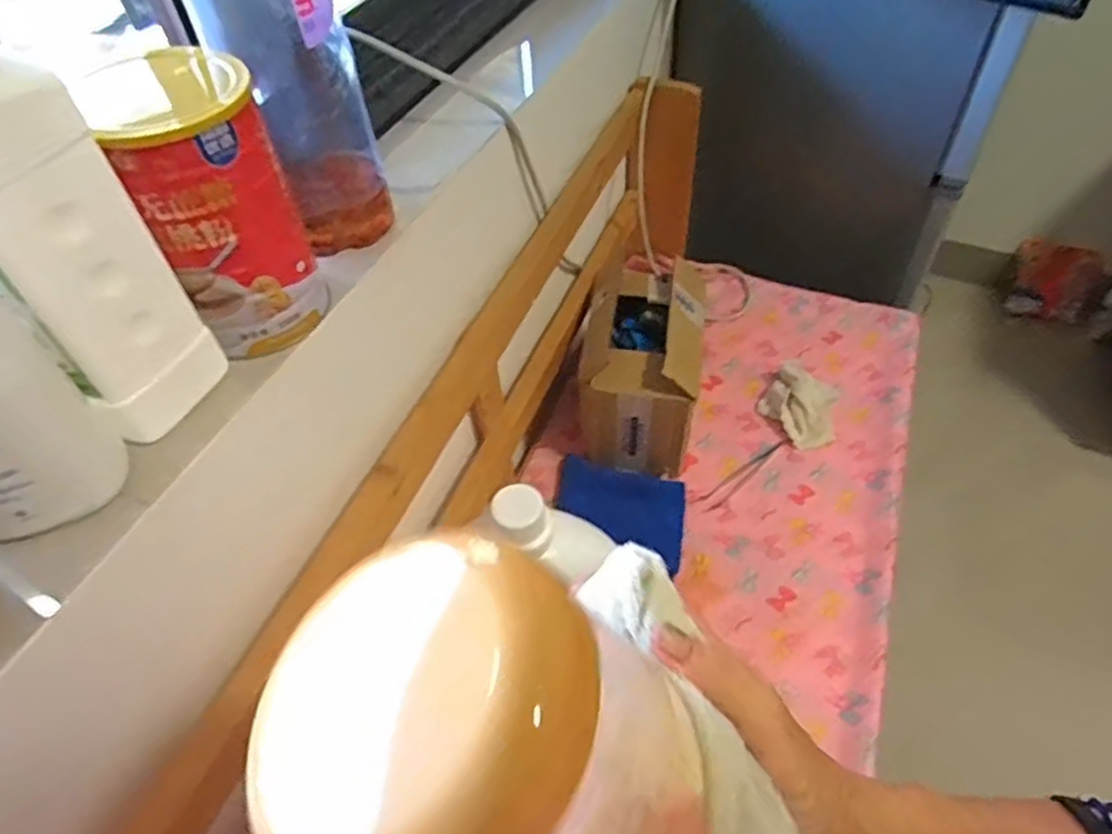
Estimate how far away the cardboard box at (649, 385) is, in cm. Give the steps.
Endpoints: (680, 259), (649, 474)
Physical size ≈ 28.4 cm
Apparent size = sqrt((680 - 649)^2 + (474 - 259)^2) = 217 px
Focal length ≈ 720 px
Distance from the camera = focal length * physical size / apparent size = 720 * 28.4 / 217 = 94.2 cm
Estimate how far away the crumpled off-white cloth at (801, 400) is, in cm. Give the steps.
Endpoints: (765, 389), (834, 435)
Physical size ≈ 11.6 cm
Apparent size = sqrt((834 - 765)^2 + (435 - 389)^2) = 83 px
Distance from the camera = focal length * physical size / apparent size = 720 * 11.6 / 83 = 100.6 cm
